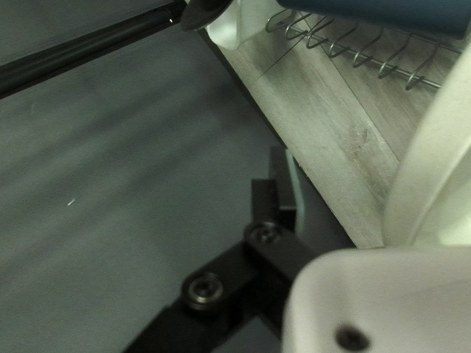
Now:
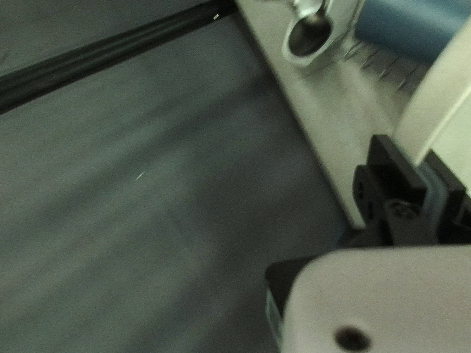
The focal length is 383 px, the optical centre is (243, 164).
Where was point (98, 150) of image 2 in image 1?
[19, 175]
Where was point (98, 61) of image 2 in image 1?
[23, 77]
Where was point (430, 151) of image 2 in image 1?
moved
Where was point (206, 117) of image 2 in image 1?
[157, 129]
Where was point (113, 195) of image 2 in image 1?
[33, 225]
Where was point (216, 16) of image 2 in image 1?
[172, 19]
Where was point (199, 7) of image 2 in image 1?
[151, 11]
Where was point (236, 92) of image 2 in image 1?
[196, 100]
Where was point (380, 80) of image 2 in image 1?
[345, 62]
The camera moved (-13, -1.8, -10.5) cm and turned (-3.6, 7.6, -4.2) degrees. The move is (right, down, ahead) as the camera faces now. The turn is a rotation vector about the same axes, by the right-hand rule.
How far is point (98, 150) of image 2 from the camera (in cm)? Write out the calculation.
In image 1: (19, 175)
Lens distortion: small
With the camera's turn undone = (19, 175) rotated by (3.6, -7.6, 4.2) degrees = (-55, 131)
Parallax in x = -55 - 98 = -153 px
Pixels from centre = -55 - 243 = -298 px
Depth = (focal length · move right - pixels from centre · move ahead) / parallax = (383 · (-13) - (-298) · (-10.5)) / (-153) = (-4979 - 3129) / (-153) = -8108 / (-153) = 53.0 cm
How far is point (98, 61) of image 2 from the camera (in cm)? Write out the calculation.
In image 1: (23, 77)
Lens distortion: small
With the camera's turn undone = (23, 77) rotated by (3.6, -7.6, 4.2) degrees = (-47, 22)
Parallax in x = -47 - 98 = -145 px
Pixels from centre = -47 - 243 = -290 px
Depth = (focal length · move right - pixels from centre · move ahead) / parallax = (383 · (-13) - (-290) · (-10.5)) / (-145) = (-4979 - 3045) / (-145) = -8024 / (-145) = 55.3 cm
